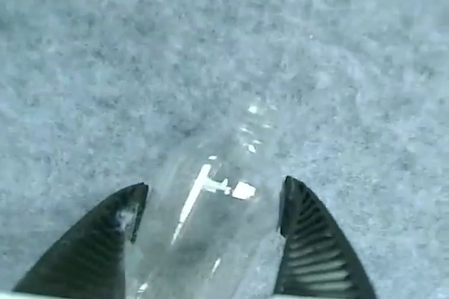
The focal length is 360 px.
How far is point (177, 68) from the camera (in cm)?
12.4
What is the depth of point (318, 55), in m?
0.123
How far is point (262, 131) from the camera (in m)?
0.131
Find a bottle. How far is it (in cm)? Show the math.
Pixel: (208, 216)
Opposite edges: (154, 195), (265, 235)
Span in the image = √((265 − 154)² + (235 − 195)²) = 118 px
True span ≈ 4.7 cm
Distance from the camera = focal length × true span / span in the image = 360 × 4.7 / 118 = 14.3 cm
